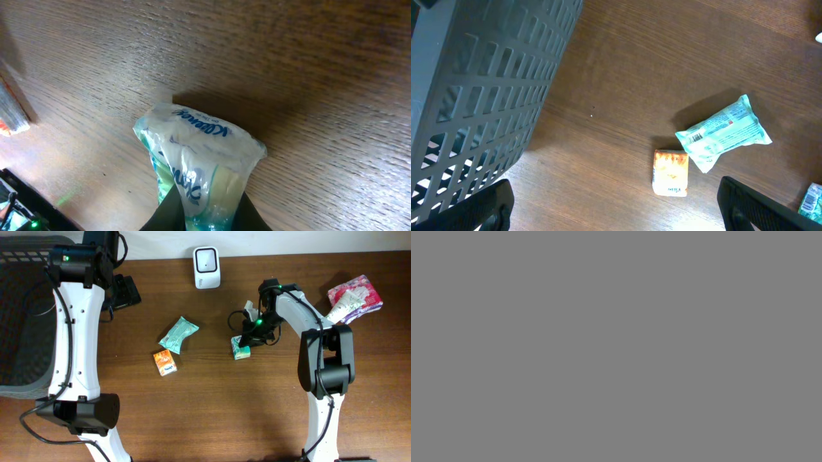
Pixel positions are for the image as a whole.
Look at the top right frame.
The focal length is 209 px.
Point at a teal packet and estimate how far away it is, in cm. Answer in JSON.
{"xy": [724, 133], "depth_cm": 31.7}
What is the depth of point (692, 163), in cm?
36.6
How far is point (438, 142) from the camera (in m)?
0.16
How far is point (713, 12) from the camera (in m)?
0.34
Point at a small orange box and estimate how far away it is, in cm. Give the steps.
Location: (671, 172)
Endpoints: (669, 196), (671, 150)
Size in the image = sqrt((671 - 669)**2 + (196 - 150)**2) = 46 px
Actual size ~ 7.8 cm
Distance = focal length * actual size / size in the image = 209 * 7.8 / 46 = 35.4 cm
